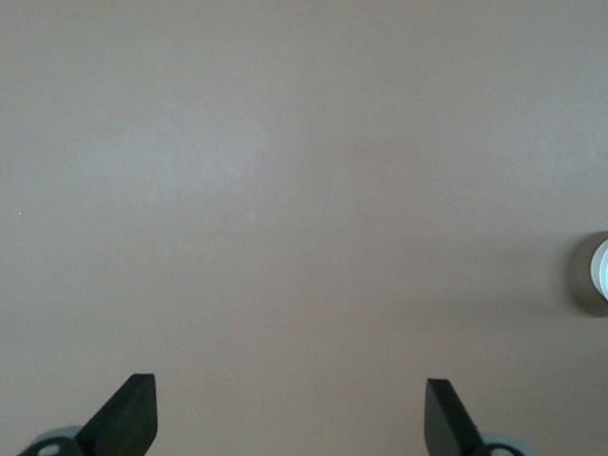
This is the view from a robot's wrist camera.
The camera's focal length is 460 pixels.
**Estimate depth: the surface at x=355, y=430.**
The picture puts the surface at x=355, y=430 at a depth of 66.6 cm.

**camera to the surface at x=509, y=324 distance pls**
The surface at x=509, y=324 sits 63.6 cm from the camera.

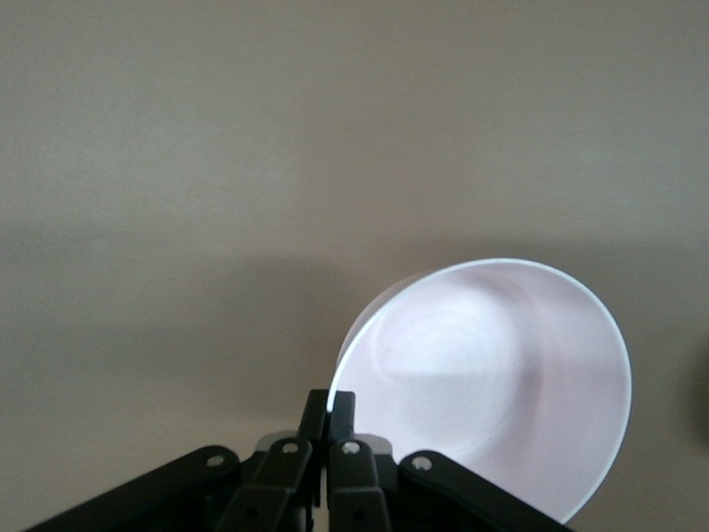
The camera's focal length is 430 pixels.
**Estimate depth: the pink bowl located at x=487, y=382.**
The picture puts the pink bowl located at x=487, y=382 at a depth of 17.7 cm.

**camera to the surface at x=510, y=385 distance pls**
The surface at x=510, y=385 sits 17.5 cm from the camera.

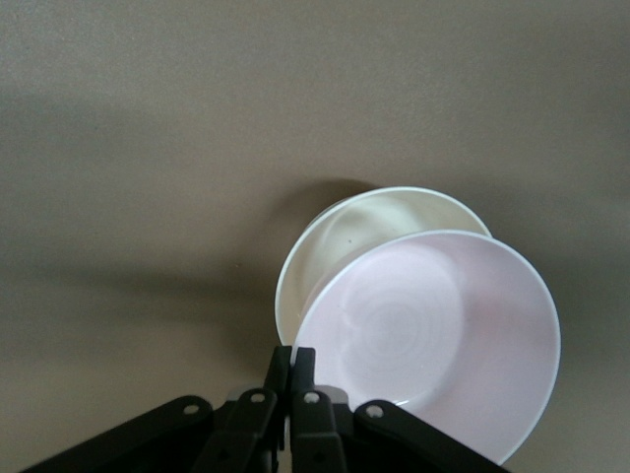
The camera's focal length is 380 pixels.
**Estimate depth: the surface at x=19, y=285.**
The picture puts the surface at x=19, y=285 at a depth of 20.4 cm.

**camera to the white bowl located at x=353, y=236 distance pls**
The white bowl located at x=353, y=236 sits 19.9 cm from the camera.

